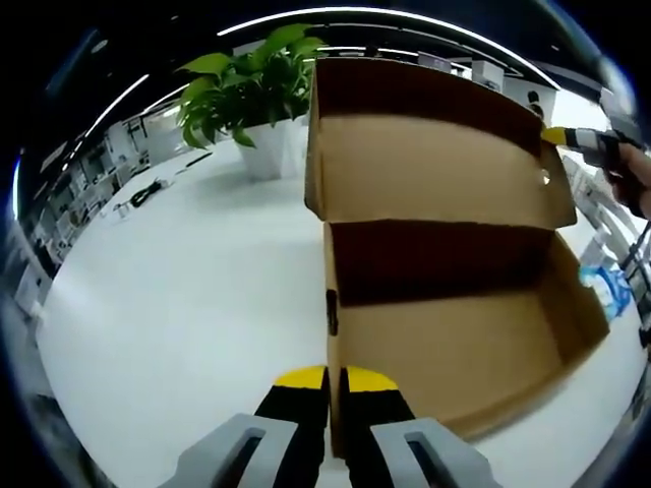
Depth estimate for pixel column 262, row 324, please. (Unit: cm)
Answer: 20.7 cm
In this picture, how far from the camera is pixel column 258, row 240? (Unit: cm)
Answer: 29.3 cm
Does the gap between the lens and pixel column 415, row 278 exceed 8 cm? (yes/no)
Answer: Yes
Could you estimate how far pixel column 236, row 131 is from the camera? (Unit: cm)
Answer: 29.1 cm
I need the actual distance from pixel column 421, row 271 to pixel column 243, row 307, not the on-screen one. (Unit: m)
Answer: 0.191 m
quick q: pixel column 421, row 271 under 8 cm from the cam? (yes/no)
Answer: No
